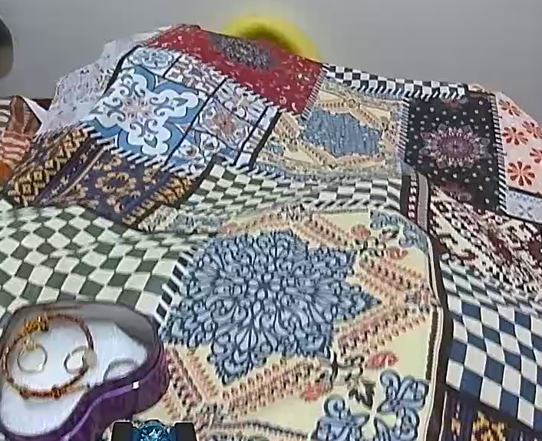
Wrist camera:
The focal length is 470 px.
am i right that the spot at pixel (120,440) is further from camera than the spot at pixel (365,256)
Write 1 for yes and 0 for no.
0
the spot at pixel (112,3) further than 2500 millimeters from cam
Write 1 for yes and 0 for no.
0
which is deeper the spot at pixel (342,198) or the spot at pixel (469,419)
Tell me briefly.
The spot at pixel (342,198) is the more distant one.
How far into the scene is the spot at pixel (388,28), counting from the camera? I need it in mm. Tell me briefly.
1272 millimeters from the camera.
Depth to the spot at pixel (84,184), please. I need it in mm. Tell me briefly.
454 millimeters.
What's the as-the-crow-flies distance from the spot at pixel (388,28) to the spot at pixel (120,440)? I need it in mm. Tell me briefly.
Close to 1381 millimeters.
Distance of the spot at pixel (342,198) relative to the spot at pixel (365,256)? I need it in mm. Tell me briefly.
It's about 87 millimeters.
